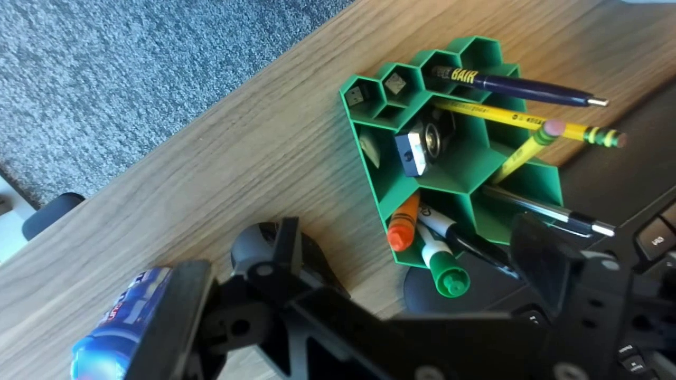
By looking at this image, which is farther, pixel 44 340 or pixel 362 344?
pixel 44 340

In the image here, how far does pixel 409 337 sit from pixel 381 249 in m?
0.246

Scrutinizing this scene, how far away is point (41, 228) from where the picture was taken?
1.114 feet

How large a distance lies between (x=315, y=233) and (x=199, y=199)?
97 mm

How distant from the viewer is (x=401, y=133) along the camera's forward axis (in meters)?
0.226

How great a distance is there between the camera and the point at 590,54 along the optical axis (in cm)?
27.9

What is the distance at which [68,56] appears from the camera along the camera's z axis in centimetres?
96.6

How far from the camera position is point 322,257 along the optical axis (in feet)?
1.040

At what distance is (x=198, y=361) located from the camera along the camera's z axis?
86mm

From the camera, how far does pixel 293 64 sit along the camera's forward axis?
0.281 m

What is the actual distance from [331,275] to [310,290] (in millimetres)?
224

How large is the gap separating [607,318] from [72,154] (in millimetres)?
1232

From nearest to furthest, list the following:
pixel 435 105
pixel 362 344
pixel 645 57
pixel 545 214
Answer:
pixel 362 344
pixel 545 214
pixel 435 105
pixel 645 57

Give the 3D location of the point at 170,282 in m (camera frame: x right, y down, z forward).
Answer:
(-0.046, 0.026, 0.107)

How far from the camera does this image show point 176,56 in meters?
0.968

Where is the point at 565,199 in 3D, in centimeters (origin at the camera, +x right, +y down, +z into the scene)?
(17.3, 0.7, 29.3)

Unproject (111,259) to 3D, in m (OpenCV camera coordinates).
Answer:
(-0.191, 0.059, 0.329)

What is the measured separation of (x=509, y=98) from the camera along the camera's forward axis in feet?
0.753

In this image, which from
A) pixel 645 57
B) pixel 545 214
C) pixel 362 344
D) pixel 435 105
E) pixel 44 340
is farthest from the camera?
pixel 44 340

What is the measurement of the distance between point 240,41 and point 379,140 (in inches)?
32.30

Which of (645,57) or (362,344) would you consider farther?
(645,57)

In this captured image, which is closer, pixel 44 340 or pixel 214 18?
pixel 44 340

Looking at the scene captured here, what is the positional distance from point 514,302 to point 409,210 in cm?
15.3
